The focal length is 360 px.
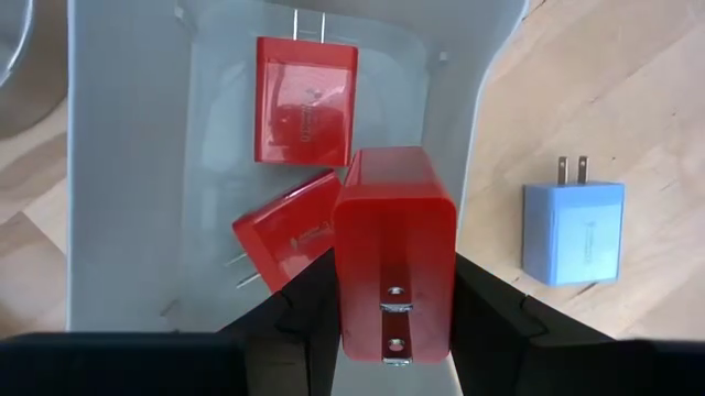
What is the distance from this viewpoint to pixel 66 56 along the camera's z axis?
0.162 metres

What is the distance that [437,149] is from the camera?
201mm

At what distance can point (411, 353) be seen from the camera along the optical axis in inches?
3.43

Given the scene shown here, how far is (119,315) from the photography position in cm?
13.8

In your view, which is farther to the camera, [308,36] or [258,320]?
[308,36]

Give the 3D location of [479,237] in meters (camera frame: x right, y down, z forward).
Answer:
(0.074, 0.021, 0.212)

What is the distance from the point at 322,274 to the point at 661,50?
0.831ft

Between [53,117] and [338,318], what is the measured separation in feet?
0.595

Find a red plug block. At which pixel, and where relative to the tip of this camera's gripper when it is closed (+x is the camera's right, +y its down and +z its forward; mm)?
(394,253), offset (-2, -8, -32)

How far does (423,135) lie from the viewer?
7.82 inches

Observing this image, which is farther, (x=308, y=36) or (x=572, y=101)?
(x=572, y=101)

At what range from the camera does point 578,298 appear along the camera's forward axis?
22.8 centimetres

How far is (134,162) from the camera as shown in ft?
0.447

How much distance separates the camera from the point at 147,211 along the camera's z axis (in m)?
0.150

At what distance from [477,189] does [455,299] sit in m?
0.134

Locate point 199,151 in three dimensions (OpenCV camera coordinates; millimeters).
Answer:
(-80, -26, 183)

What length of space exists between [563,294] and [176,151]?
0.791 ft

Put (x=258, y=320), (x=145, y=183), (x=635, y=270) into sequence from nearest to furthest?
(x=258, y=320) → (x=145, y=183) → (x=635, y=270)

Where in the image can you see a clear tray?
[127, 165]
